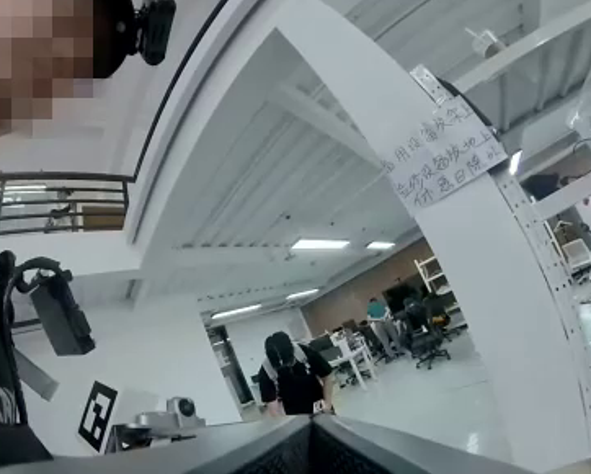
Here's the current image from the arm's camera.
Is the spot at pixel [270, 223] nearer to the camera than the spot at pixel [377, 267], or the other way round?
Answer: That's the spot at pixel [270, 223].
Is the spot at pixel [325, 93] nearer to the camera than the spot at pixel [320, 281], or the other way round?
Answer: That's the spot at pixel [325, 93].
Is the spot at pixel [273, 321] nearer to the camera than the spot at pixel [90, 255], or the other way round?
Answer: That's the spot at pixel [90, 255].
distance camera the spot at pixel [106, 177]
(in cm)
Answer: Maybe 261 cm.
